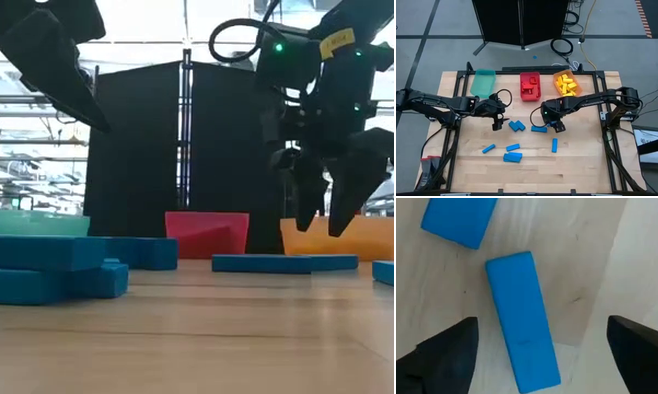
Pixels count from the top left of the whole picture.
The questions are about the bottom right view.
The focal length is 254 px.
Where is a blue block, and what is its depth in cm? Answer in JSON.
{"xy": [522, 322], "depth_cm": 12.9}
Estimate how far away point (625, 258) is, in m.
0.14
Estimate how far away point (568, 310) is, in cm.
14.6
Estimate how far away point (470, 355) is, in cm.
9.1
